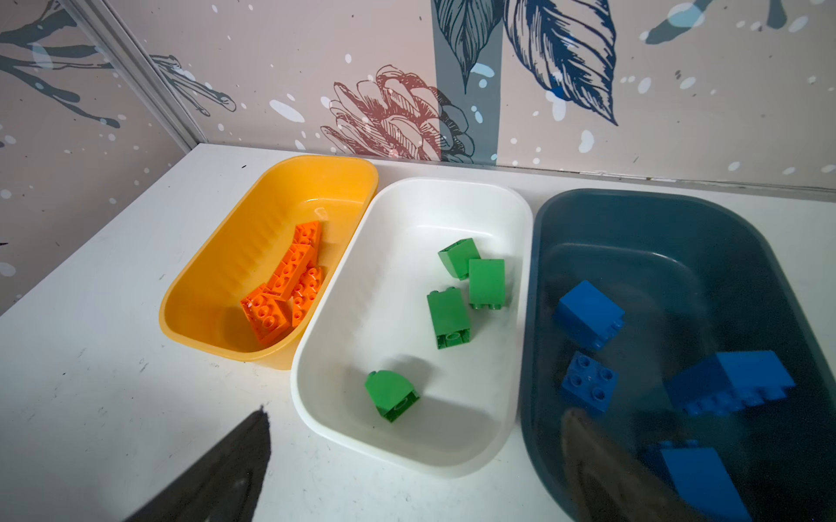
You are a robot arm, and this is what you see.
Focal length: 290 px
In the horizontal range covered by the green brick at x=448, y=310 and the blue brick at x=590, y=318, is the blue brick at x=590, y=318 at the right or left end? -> Right.
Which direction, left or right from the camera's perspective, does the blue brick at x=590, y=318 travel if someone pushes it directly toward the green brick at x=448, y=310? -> Left.
